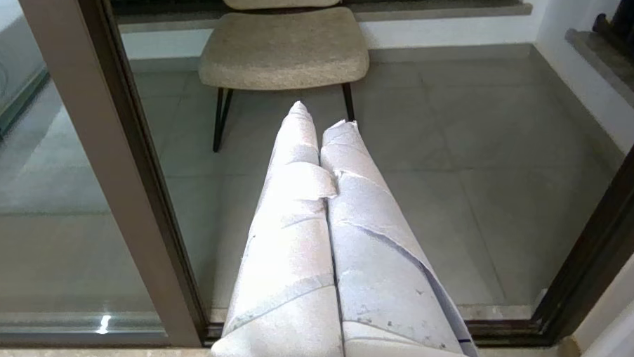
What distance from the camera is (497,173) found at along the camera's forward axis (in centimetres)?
164.2

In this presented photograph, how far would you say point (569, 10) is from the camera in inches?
74.53

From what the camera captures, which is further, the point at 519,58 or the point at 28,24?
the point at 519,58

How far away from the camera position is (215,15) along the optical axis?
2087mm

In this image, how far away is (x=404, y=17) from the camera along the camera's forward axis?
2094 millimetres

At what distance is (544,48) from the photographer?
2.07 meters

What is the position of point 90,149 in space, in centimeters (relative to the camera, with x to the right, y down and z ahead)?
(-34.4, -4.4, 65.7)

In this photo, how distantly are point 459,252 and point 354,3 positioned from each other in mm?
1292

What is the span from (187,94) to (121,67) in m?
1.43

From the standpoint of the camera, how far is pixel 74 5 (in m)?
0.51

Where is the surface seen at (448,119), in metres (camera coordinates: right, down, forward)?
(0.514, -0.231, 1.836)

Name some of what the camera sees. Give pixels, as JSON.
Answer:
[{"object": "door glass", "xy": [432, 196]}]

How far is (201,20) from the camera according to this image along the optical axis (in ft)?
6.81

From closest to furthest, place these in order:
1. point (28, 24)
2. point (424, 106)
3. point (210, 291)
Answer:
1. point (28, 24)
2. point (210, 291)
3. point (424, 106)

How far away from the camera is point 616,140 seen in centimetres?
167.1

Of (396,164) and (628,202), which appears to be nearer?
(628,202)

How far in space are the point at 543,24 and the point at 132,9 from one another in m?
1.91

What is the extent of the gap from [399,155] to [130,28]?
140.5 centimetres
